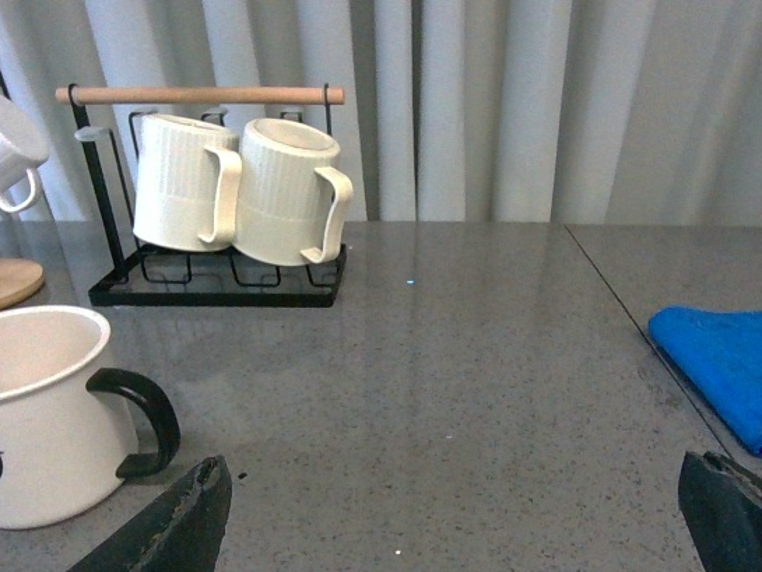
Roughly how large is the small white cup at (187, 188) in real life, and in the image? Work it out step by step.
Physical size ~ 10.1 cm
Endpoints: (182, 249), (193, 121)
Size in pixels = sqrt((193 - 182)**2 + (249 - 121)**2) = 128 px
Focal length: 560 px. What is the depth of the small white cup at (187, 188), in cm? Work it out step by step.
Depth = focal length * physical size / size in pixels = 560 * 10.1 / 128 = 44.2 cm
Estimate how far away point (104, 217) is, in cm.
52.9
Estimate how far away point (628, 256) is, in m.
0.627
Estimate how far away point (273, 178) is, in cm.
42.1
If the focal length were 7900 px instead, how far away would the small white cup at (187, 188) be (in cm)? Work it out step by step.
Depth = focal length * physical size / size in pixels = 7900 * 10.1 / 128 = 623.4 cm
